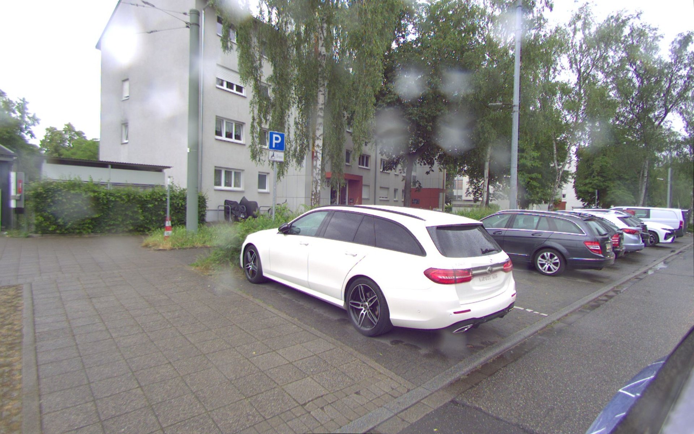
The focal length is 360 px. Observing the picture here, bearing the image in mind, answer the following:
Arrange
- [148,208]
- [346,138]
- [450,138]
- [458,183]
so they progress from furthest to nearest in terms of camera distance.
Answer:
[458,183] > [450,138] > [346,138] > [148,208]

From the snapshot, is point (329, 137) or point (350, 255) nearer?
point (350, 255)

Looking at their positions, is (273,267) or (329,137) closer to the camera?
(273,267)

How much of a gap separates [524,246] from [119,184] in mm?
13282

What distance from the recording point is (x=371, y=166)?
33.0 meters

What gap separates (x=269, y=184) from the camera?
74.3 feet

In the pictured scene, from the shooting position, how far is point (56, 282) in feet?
18.8

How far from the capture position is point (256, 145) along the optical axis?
12182 mm

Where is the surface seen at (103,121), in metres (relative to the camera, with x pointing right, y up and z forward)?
(-15.91, 5.86, 23.94)

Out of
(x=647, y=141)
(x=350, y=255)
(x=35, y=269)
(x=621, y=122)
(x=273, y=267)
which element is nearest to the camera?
(x=350, y=255)

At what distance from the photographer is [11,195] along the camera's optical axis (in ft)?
34.6

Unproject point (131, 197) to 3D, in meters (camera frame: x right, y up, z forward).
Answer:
(-7.15, 0.50, 12.14)

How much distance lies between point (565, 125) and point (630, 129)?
482 cm

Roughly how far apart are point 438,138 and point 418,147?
1515 mm

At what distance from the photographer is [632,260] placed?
11226 millimetres

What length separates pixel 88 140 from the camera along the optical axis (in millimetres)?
57622

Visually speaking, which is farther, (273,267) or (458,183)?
(458,183)

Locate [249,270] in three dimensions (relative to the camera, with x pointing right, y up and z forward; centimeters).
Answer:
(-169, -101, 654)

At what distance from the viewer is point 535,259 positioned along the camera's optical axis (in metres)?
8.61

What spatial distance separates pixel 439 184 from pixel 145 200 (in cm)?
3370

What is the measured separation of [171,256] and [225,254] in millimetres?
1780

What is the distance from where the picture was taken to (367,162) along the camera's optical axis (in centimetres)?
3280

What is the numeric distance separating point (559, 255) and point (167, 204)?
1223 centimetres
